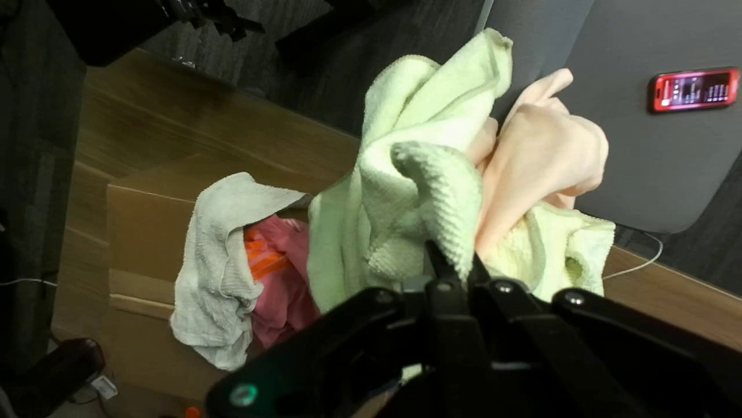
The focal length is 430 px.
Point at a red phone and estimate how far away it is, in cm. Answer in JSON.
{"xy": [692, 89], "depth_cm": 84.0}
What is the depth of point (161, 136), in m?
0.87
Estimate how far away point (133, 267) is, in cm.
65.5
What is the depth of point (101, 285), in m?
1.01
